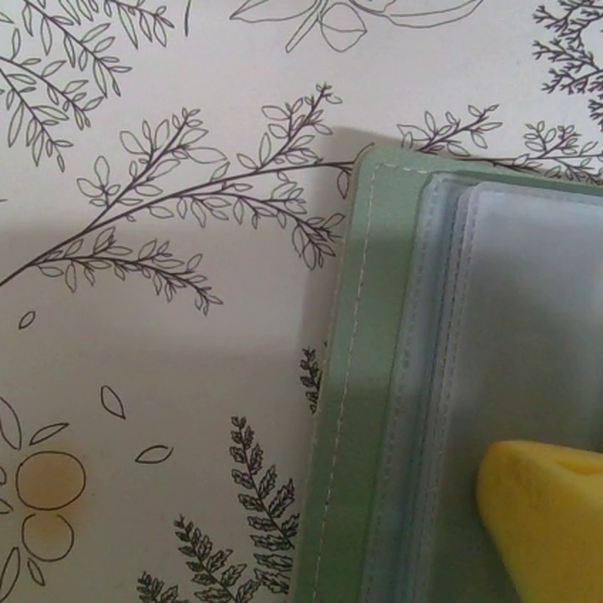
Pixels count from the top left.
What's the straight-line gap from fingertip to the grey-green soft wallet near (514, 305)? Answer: 53mm
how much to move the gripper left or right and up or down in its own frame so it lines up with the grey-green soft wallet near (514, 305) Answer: right: 45mm, up: 24mm
